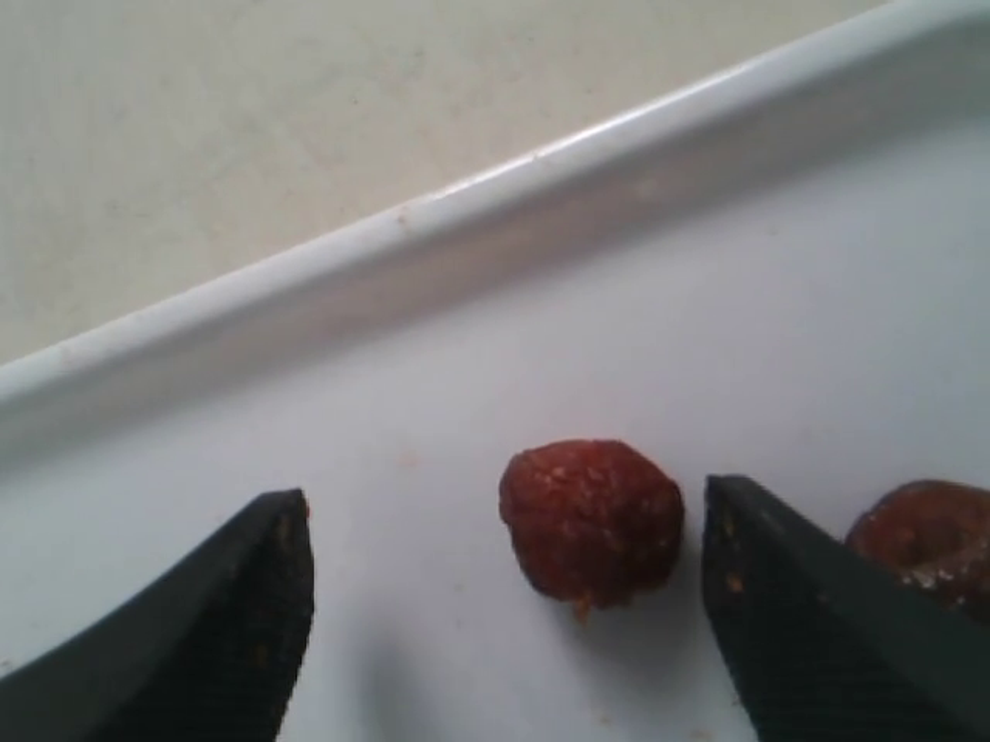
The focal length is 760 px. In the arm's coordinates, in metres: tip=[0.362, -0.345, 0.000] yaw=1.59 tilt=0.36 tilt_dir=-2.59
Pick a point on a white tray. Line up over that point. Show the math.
White tray: at (730, 279)
Where the gripper would land: (502, 538)
Gap right in the image ≈ 0.035 m
Gap up in the image ≈ 0.041 m
Image right, in the arm's axes = (cos(yaw), sin(yaw)) = (cos(1.59), sin(1.59)) = (-0.019, 1.000)
Image up, in the arm's axes = (-sin(yaw), cos(yaw)) = (-1.000, -0.019)
Move = gap right × image right + gap up × image up = 0.035 × (-0.019, 1.000) + 0.041 × (-1.000, -0.019) = (-0.042, 0.034) m
Target = tip + move = (0.362, -0.345) + (-0.042, 0.034) = (0.320, -0.311) m
Distance to move = √((-0.042)² + 0.034²) = 0.054 m
Already lined up (within 0.02 m)? 0.054 ≥ 0.02, so no
